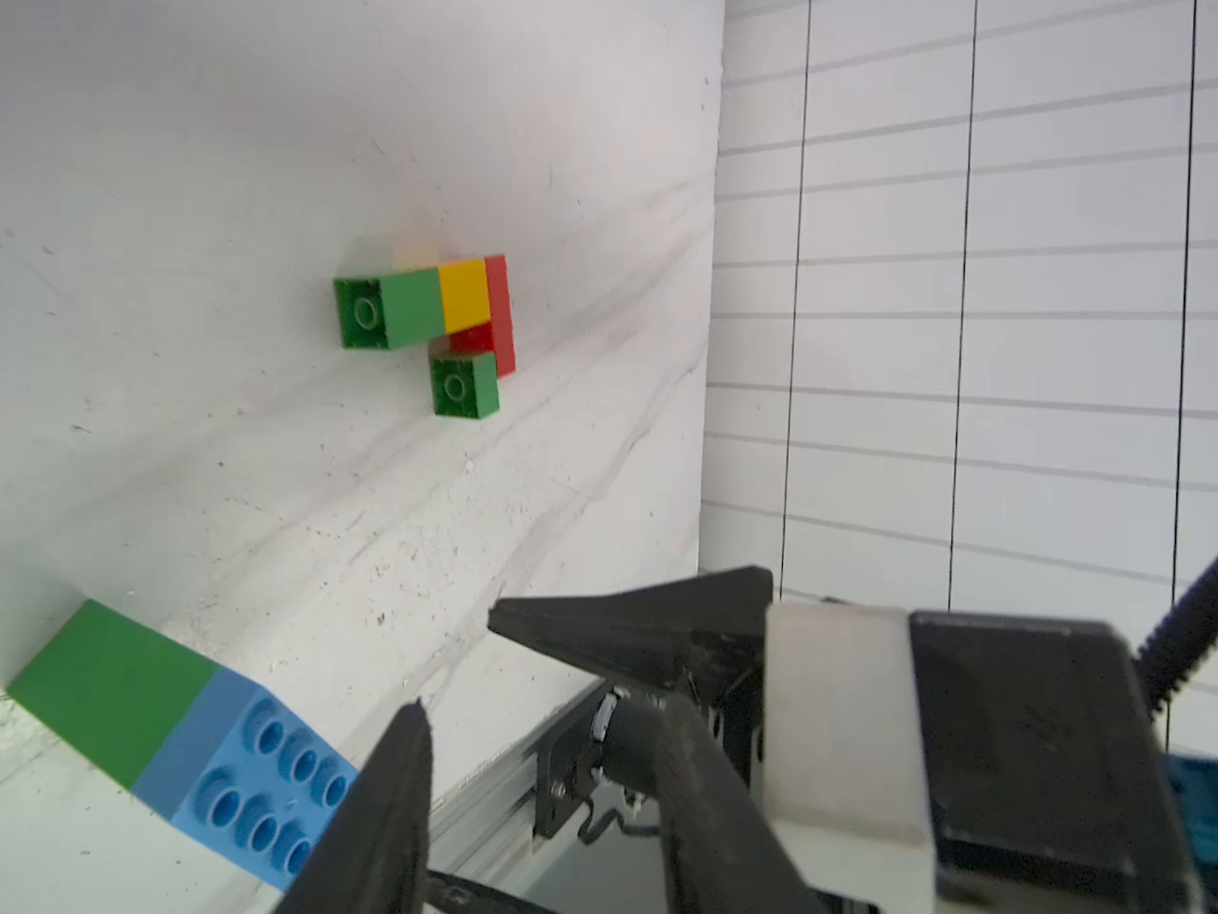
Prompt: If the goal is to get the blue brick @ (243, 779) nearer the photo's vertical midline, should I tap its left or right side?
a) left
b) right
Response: a

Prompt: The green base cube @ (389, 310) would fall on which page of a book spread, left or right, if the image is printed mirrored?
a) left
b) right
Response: b

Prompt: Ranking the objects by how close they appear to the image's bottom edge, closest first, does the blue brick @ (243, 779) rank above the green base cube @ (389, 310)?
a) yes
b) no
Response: a

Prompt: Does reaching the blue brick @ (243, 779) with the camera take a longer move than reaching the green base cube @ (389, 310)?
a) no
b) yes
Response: a

